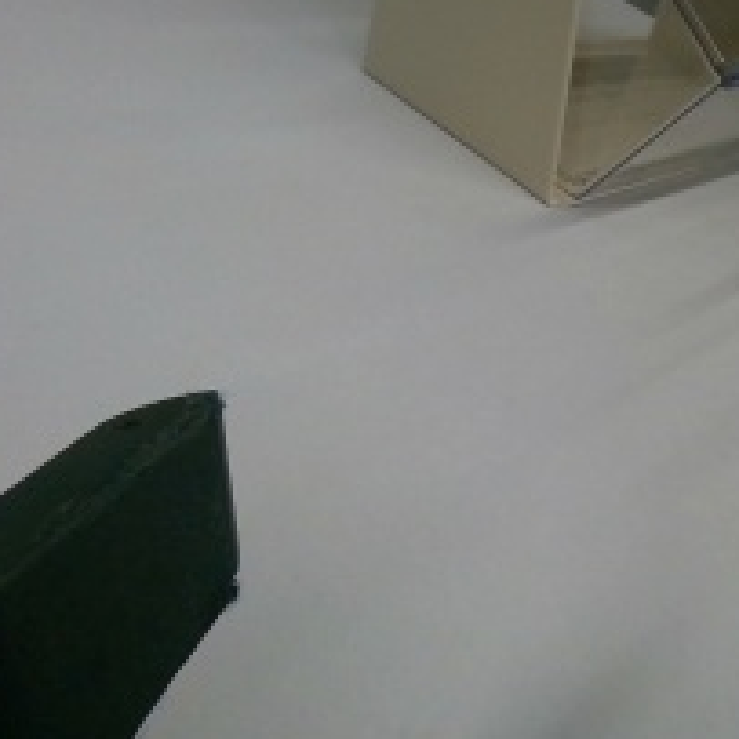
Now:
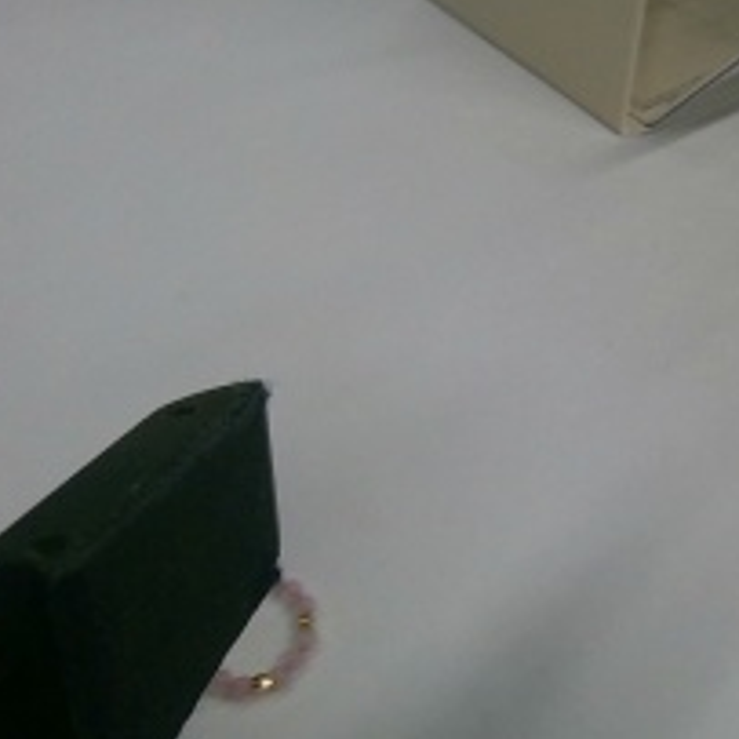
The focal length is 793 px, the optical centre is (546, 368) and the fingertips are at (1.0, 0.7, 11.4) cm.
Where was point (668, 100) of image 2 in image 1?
[597, 173]
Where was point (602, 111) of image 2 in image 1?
[530, 180]
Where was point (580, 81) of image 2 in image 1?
[508, 152]
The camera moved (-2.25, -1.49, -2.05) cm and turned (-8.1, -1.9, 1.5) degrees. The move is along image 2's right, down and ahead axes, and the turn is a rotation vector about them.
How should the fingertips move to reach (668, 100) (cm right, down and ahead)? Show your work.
Match in image 1: (597, 173)
Lens distortion: small
Corrected for the turn = (597, 173) rotated by (8.1, 1.9, -1.5) degrees = (620, 47)
Shift in y = 47 - 100 = -53 px
Pixels from centre = 47 - 368 = -321 px
Depth = (focal length * move down - pixels from centre * move ahead) / shift = (793 * (-1.49) - (-321) * (-2.05)) / (-53) = (-1181.57 - 658.05) / (-53) = -1839.62 / (-53) = 34.7 cm
Right of the camera = (x - centre x) * depth / focal length = (668 - 546) * 34.7 / 793 = 5.3 cm
Down from the camera = (y - centre y) * depth / focal length = (100 - 368) * 34.7 / 793 = -11.7 cm
From the fingertips = (right, down, depth) - fingertips = (5.3, -11.7, 34.7) - (1.0, 0.7, 11.4) = (4.3, -12.4, 23.3) cm
Between the fingers? no
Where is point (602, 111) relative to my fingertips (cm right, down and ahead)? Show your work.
Match in image 1: (530, 180)
Lens distortion: small
Corrected for the turn = (530, 180) rotated by (8.1, 1.9, -1.5) degrees = (550, 57)
Shift in y = 57 - 111 = -54 px
Pixels from centre = 57 - 368 = -311 px
Depth = (focal length * move down - pixels from centre * move ahead) / shift = (793 * (-1.49) - (-311) * (-2.05)) / (-54) = (-1181.57 - 637.55) / (-54) = -1819.12 / (-54) = 33.7 cm
Right of the camera = (x - centre x) * depth / focal length = (602 - 546) * 33.7 / 793 = 2.4 cm
Down from the camera = (y - centre y) * depth / focal length = (111 - 368) * 33.7 / 793 = -10.9 cm
From the fingertips = (right, down, depth) - fingertips = (2.4, -10.9, 33.7) - (1.0, 0.7, 11.4) = (1.4, -11.6, 22.3) cm
Between the fingers? no
